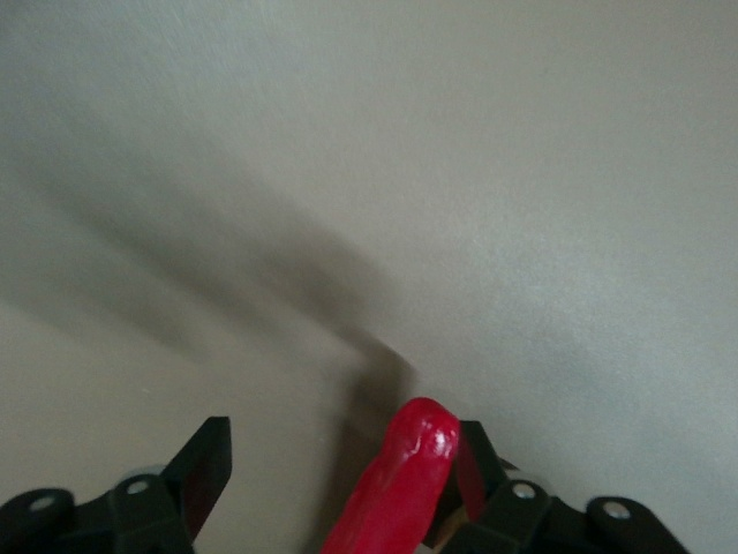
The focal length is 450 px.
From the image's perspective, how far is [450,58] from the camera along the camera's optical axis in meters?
0.18

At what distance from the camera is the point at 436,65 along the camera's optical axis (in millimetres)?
182

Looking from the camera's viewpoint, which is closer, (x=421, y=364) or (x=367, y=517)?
(x=367, y=517)

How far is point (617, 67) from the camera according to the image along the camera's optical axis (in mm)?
187

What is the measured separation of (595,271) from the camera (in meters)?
0.21

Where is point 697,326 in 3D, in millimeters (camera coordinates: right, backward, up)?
(161, -220, -22)

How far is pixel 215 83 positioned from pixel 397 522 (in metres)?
0.20

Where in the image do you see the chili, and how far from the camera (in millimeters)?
(397, 486), 182 millimeters

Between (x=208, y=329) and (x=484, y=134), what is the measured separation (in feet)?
0.49

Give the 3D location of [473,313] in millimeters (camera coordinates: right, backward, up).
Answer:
(47, -209, -15)

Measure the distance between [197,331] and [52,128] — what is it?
0.329 feet

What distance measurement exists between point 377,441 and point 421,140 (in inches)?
5.69

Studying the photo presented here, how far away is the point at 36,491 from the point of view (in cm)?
10.9

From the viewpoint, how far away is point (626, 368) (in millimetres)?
222

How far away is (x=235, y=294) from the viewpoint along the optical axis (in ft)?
0.65

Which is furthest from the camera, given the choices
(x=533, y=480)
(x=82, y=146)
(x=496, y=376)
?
(x=496, y=376)

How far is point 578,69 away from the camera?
0.19 m

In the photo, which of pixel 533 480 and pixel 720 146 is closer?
pixel 533 480
